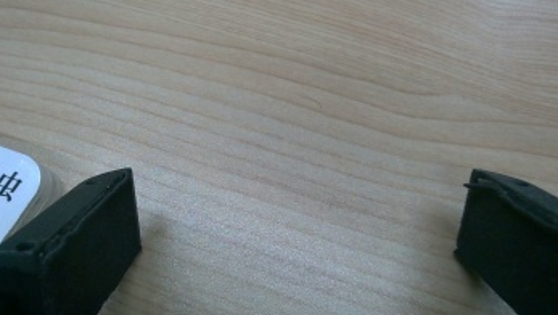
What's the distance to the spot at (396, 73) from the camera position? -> Approximately 5.1 inches.
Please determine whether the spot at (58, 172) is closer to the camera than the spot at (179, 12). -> yes
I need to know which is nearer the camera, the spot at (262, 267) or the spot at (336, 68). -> The nearer one is the spot at (262, 267).
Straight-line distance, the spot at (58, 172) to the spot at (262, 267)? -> Looks like 2.8 inches.
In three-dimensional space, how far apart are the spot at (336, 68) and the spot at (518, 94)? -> Roughly 2.5 inches.
